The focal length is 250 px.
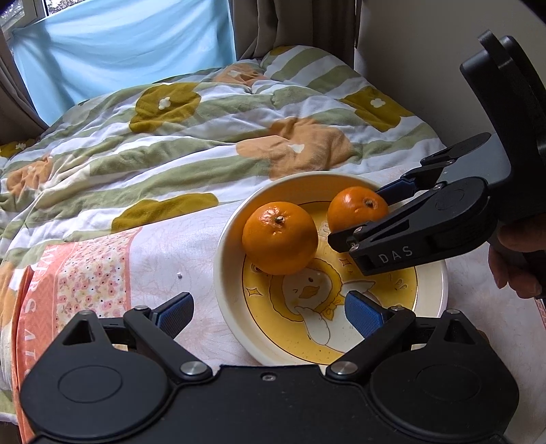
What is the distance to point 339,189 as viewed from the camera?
0.844 feet

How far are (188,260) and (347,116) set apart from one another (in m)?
0.628

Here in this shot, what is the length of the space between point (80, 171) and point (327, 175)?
70.5 cm

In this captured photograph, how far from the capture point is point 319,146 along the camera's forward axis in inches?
23.27

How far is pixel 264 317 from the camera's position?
202 mm

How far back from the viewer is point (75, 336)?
2.86 inches

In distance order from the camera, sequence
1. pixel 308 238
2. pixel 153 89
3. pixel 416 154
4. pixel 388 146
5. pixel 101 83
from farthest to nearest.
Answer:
pixel 101 83 → pixel 153 89 → pixel 388 146 → pixel 416 154 → pixel 308 238

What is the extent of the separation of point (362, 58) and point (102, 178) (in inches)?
50.54

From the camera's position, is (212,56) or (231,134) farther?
(212,56)

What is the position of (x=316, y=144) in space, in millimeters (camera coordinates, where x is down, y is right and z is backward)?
(-230, 118, -594)

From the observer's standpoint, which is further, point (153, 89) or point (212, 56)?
point (212, 56)

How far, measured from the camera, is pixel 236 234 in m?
0.221

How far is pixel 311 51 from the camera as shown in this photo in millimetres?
814

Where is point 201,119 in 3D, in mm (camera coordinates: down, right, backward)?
(-336, -194, -656)

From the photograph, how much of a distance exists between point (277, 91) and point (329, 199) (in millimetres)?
606

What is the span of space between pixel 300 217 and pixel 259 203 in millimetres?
55

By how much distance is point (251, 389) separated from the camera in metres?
0.055

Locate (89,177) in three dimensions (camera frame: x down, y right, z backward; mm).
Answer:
(-168, -507, -574)

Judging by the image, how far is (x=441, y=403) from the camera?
0.131 ft

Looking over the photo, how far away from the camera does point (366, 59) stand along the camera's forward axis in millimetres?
995

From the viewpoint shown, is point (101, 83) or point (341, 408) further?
point (101, 83)

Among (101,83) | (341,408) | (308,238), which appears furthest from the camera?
(101,83)

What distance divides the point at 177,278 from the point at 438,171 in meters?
0.249
